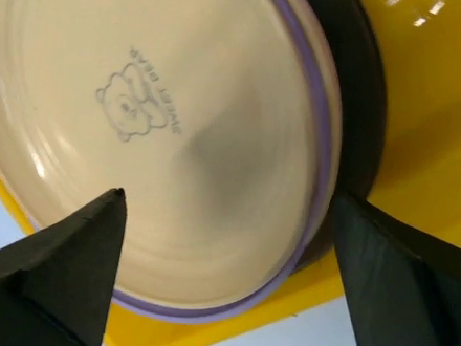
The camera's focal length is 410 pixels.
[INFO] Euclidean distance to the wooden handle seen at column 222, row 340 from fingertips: Not in the image.
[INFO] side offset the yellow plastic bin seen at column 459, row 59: Right by 0.112 m.
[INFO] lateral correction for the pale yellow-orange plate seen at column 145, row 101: Left by 0.040 m.
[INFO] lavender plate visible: 1.
